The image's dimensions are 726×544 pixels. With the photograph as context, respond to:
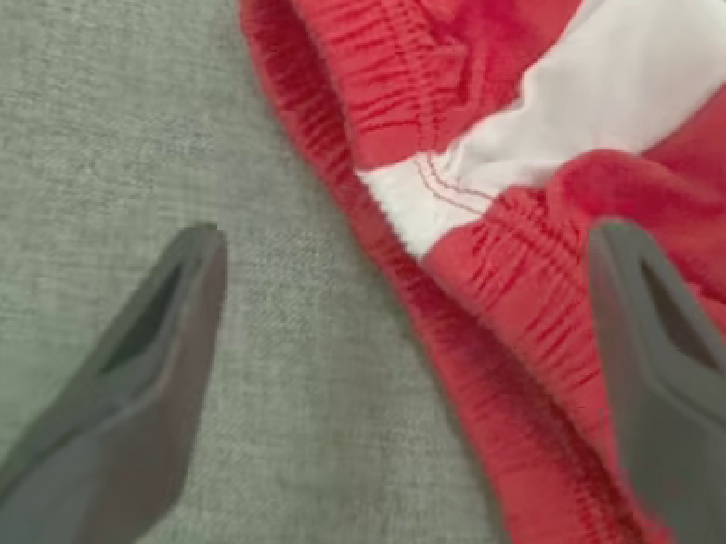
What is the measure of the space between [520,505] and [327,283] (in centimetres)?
4.9

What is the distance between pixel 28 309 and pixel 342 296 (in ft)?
0.17

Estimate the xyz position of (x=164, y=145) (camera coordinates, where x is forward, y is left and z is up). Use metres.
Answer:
(0.156, 0.034, 0.022)

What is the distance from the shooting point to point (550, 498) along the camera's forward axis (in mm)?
147

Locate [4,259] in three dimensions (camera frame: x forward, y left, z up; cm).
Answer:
(13.8, 5.4, 0.2)

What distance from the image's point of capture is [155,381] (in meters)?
0.09

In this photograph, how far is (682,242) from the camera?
0.14 metres

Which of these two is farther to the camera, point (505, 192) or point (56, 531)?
point (505, 192)

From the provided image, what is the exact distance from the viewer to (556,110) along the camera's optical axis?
15.4cm

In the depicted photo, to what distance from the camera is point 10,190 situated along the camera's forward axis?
0.14 m

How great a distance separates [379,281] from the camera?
161 millimetres

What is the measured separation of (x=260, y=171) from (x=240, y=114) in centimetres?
1.2

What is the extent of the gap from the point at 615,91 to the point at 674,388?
8.5cm

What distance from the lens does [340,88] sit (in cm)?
14.4

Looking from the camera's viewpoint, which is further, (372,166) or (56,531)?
(372,166)

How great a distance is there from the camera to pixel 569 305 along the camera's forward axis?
140 mm

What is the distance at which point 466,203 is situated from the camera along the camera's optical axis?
145 mm

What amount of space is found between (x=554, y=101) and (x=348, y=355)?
57mm

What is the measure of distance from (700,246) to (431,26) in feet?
0.19

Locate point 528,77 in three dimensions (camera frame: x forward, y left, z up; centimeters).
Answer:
(15.7, -2.9, 3.4)

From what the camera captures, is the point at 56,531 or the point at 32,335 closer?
the point at 56,531
